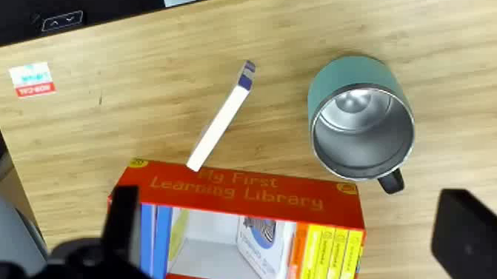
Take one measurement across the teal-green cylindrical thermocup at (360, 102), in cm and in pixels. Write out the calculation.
Physical size ≈ 12.2 cm
Edge pixels: (360, 56), (360, 180)
Size in pixels = 180 - 56 = 124 px
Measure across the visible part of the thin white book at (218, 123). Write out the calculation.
Physical size ≈ 12.5 cm
Edge pixels: (191, 169), (254, 65)
Size in pixels = √((254 - 191)² + (169 - 65)²) = 122 px
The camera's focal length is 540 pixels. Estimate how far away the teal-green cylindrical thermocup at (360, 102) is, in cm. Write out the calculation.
Depth = focal length · physical size / size in pixels = 540 · 12.2 / 124 = 53.1 cm
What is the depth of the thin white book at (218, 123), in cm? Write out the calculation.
Depth = focal length · physical size / size in pixels = 540 · 12.5 / 122 = 55.3 cm
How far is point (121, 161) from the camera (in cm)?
67.5
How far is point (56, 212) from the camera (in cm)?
72.9
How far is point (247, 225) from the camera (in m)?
0.651
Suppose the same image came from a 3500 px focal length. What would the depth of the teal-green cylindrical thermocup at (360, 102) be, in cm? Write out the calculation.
Depth = focal length · physical size / size in pixels = 3500 · 12.2 / 124 = 344.4 cm
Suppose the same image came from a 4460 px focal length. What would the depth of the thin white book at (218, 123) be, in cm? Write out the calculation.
Depth = focal length · physical size / size in pixels = 4460 · 12.5 / 122 = 457.0 cm
